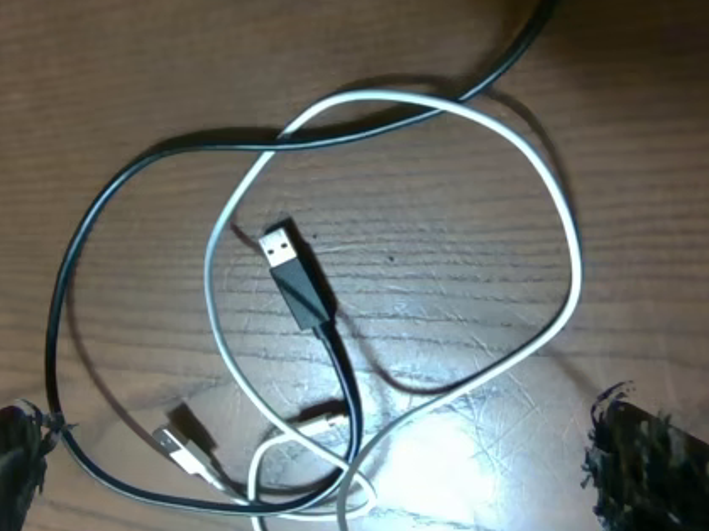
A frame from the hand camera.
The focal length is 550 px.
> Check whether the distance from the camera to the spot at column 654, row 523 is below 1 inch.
nope
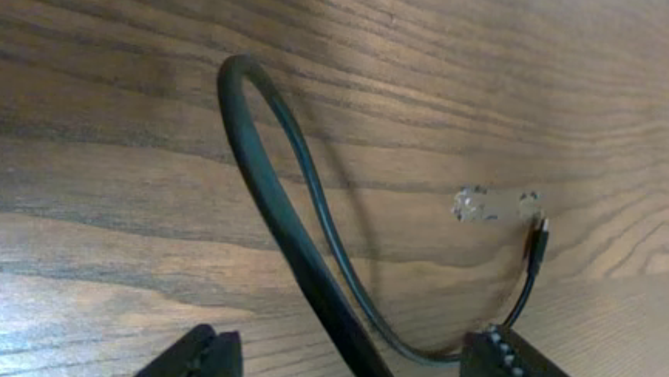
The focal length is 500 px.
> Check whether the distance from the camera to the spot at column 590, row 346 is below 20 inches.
yep
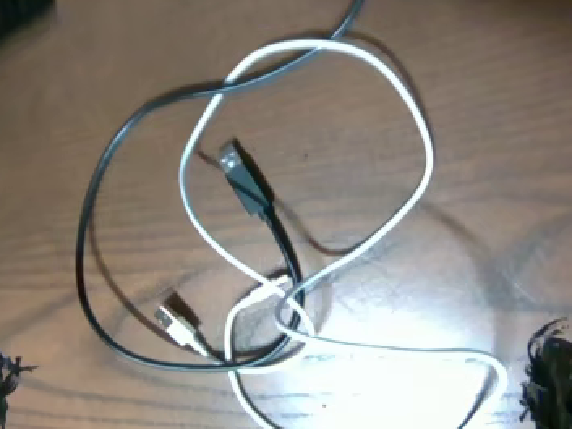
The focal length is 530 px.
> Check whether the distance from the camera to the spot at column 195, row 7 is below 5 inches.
nope
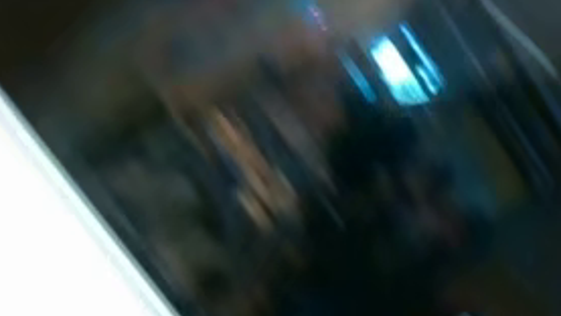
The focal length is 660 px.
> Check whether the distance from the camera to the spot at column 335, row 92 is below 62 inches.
nope
